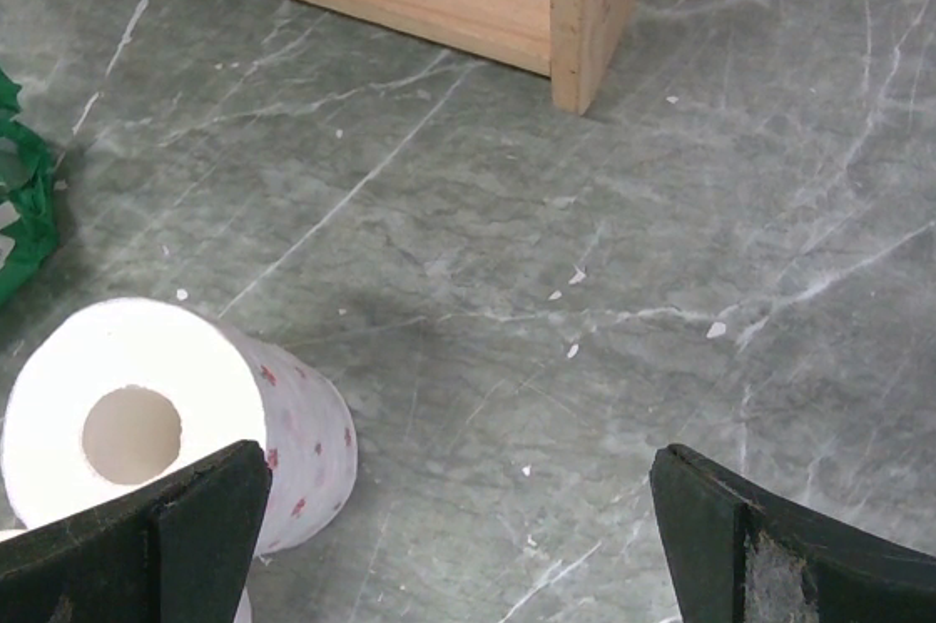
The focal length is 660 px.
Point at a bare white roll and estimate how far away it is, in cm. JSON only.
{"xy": [139, 388], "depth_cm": 25.0}
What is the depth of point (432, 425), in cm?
35.0
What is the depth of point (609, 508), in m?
0.333
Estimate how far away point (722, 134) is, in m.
0.358
